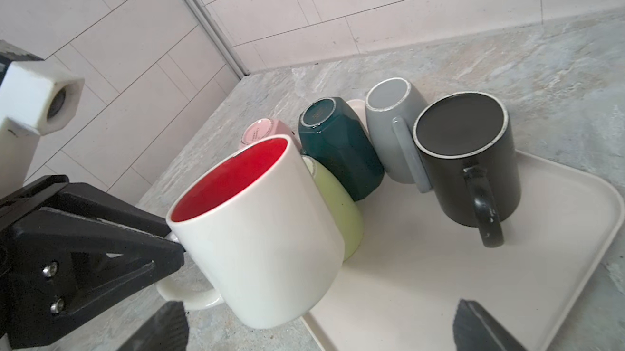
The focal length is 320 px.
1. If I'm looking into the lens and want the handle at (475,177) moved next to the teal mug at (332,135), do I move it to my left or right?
right
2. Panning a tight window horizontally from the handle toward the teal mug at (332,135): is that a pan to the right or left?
left
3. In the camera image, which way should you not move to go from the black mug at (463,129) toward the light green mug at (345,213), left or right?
right
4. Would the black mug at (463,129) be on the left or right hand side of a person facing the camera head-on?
left
